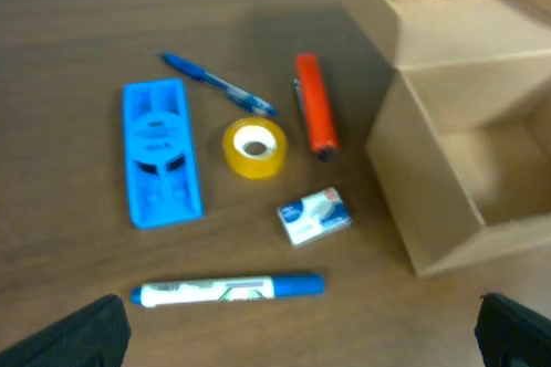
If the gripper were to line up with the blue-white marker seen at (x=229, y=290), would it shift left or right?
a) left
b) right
a)
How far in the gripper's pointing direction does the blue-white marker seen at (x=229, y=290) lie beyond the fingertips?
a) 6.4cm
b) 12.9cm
b)
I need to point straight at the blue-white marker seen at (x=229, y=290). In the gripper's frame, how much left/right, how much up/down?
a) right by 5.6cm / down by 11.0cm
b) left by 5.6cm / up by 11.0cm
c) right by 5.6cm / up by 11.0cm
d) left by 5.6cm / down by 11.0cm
d)
